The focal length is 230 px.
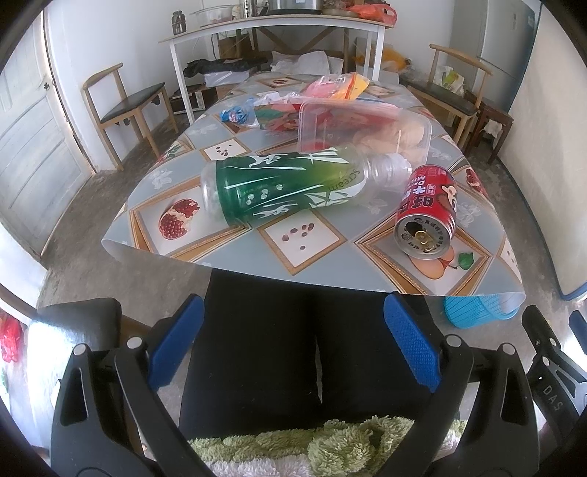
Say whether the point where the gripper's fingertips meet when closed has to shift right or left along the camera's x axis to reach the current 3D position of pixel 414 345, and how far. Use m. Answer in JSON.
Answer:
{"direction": "right", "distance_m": 0.048}

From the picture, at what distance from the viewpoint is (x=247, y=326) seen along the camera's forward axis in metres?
0.22

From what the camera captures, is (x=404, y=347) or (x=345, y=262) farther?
(x=345, y=262)

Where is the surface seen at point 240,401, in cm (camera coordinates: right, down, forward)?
(-5.3, 16.0, 16.7)

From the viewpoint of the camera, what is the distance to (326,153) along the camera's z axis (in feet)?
0.68

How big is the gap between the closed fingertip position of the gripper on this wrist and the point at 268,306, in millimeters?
119

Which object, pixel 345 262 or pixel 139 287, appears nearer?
pixel 345 262

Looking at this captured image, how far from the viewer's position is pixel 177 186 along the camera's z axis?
0.919 feet

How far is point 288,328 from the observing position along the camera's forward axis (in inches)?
8.99

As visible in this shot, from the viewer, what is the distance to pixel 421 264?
20.7 cm

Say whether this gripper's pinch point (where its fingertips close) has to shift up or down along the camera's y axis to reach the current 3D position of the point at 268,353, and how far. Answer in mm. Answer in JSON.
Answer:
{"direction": "down", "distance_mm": 87}

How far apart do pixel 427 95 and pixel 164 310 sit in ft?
5.08

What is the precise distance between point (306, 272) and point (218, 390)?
151mm

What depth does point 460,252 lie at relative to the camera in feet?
0.70

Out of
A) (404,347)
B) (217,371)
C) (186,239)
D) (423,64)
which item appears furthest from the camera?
(423,64)

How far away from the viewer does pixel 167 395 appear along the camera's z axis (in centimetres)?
49.5

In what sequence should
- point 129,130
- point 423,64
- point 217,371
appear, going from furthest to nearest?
point 423,64, point 129,130, point 217,371

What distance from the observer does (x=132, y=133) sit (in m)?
1.22

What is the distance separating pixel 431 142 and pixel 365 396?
43.6 cm

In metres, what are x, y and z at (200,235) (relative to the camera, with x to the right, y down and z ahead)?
(-0.104, 0.002, 0.231)

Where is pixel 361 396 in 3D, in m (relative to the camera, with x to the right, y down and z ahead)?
(0.068, 0.167, 0.179)

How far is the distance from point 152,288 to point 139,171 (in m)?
0.83

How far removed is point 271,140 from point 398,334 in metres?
0.34

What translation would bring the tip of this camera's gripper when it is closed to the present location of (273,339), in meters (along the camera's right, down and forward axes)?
(-0.022, 0.076, 0.085)

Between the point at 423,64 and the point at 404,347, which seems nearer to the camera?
the point at 404,347

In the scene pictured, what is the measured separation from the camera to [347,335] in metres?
0.22

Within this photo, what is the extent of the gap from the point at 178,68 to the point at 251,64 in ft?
1.46
